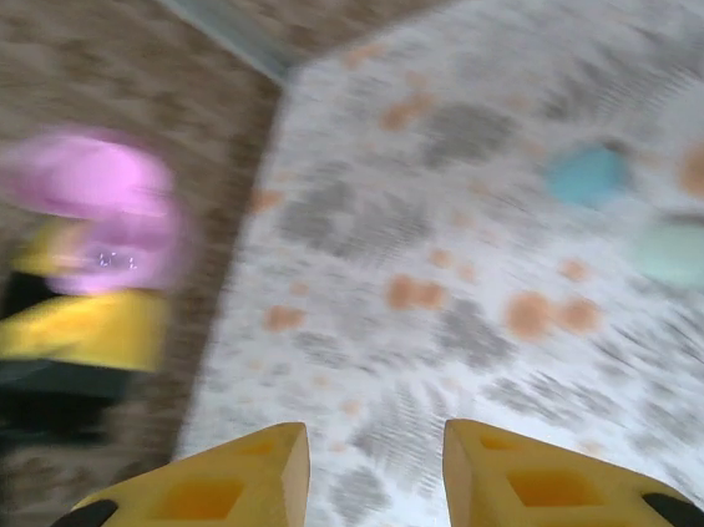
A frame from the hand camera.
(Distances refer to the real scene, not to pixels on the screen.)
Distance (the spot at (295, 180), the spot at (607, 393))	51.9 cm
3D dist the spot at (213, 344) to the spot at (576, 345)	54.3 cm
the spot at (356, 264) to the spot at (85, 97) dist	47.0 cm
